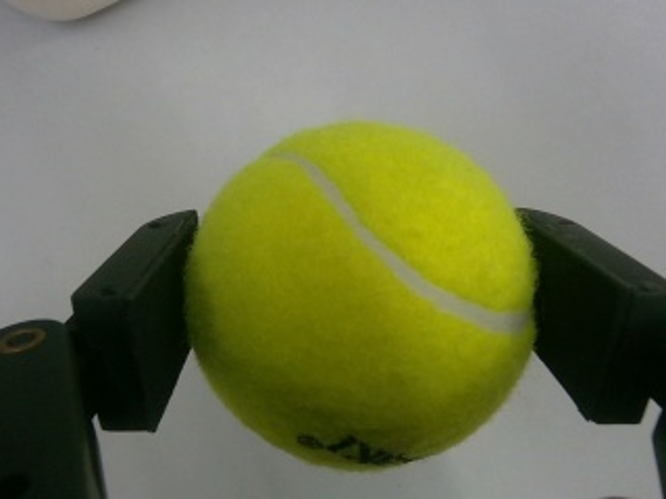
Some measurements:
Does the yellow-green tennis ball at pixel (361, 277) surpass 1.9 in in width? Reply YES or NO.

YES

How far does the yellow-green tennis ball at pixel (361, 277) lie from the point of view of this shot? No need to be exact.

about 3 in

